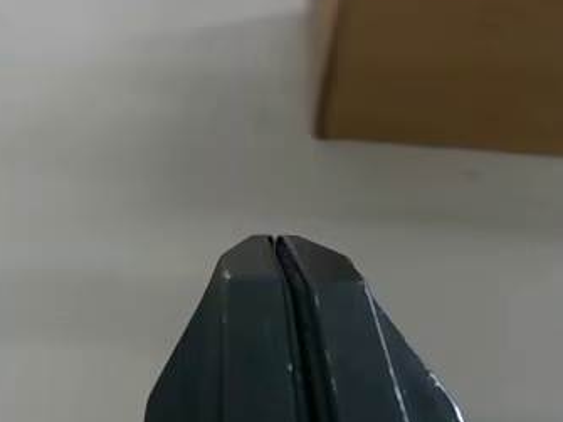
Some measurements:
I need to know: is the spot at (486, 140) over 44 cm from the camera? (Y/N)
N.
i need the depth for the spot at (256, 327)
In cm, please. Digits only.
6.7
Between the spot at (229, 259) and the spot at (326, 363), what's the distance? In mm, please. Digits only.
22
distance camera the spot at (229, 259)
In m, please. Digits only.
0.080
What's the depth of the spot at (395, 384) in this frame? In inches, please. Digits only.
2.5
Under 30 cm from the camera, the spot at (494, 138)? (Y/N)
Y.
